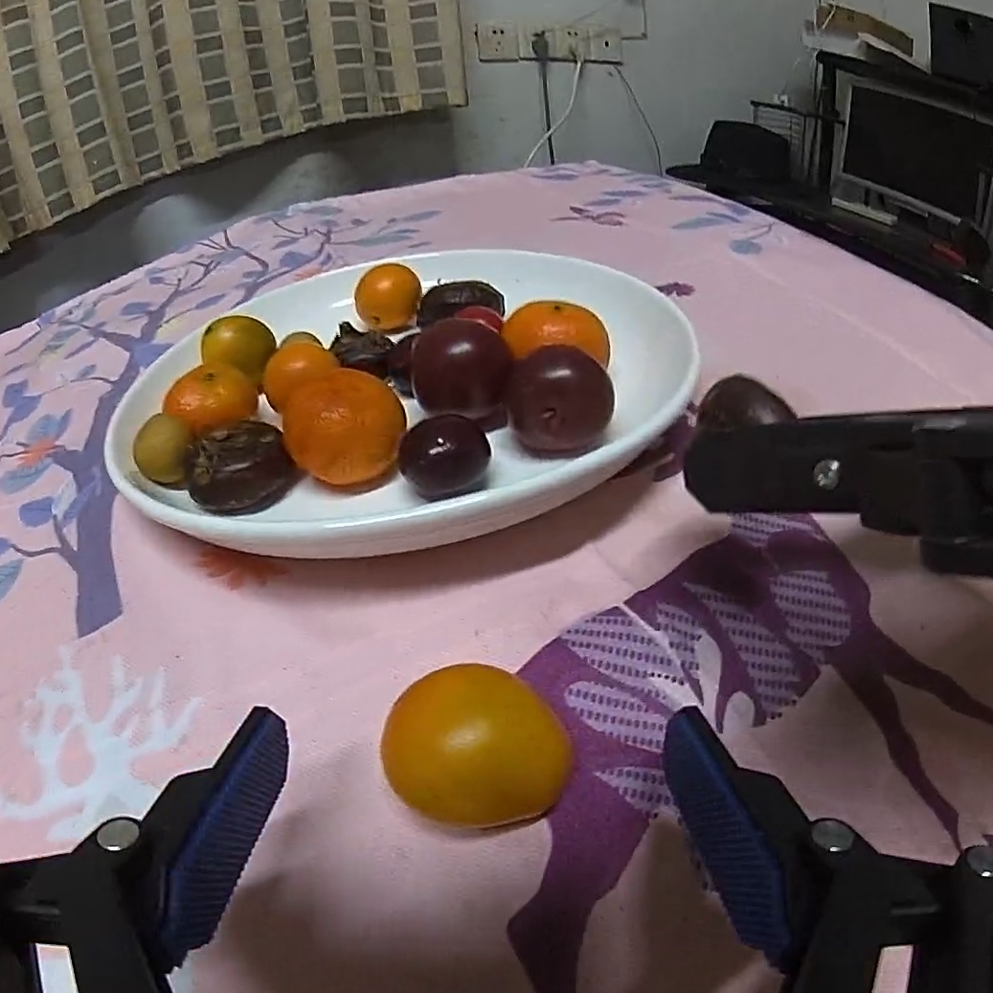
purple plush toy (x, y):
no purple plush toy in view
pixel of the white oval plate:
<660, 319>
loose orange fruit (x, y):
<474, 745>
